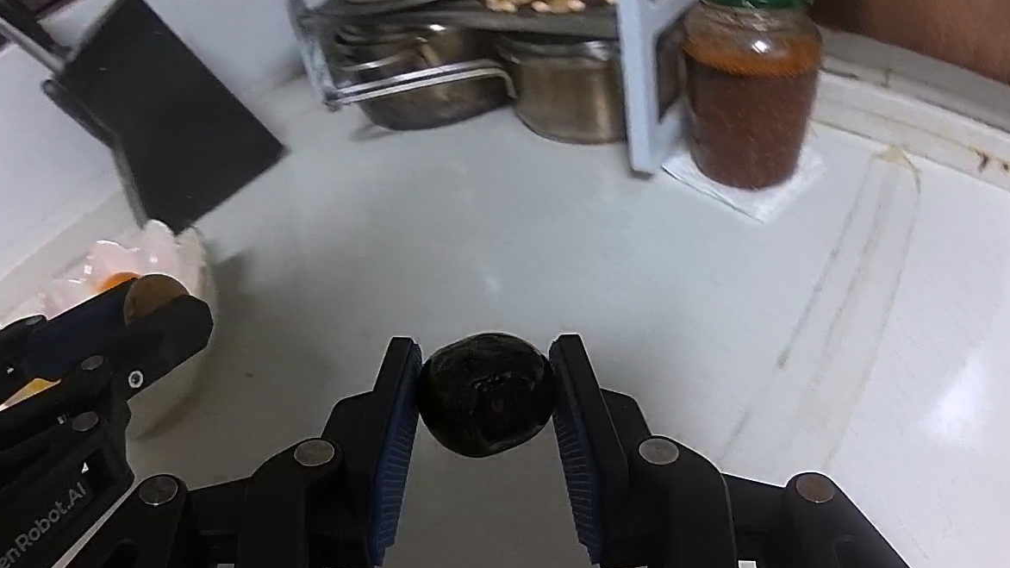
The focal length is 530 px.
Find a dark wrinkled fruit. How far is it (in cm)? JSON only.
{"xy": [487, 391], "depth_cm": 10.4}
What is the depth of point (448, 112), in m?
0.51
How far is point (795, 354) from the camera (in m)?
0.24
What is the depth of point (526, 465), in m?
0.23
